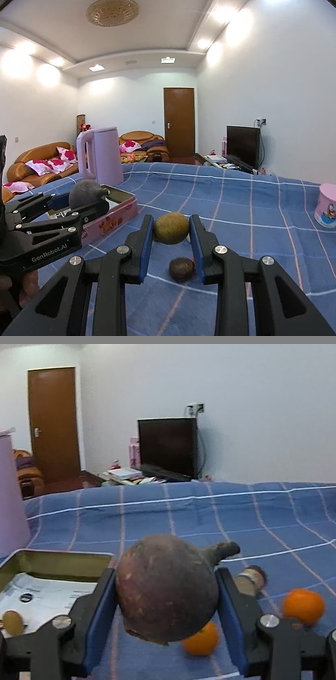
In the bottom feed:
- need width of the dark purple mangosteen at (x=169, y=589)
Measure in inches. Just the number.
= 1.7
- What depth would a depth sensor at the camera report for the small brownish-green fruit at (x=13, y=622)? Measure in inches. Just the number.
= 8.0
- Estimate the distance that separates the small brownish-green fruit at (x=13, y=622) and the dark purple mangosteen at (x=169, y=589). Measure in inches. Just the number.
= 8.4
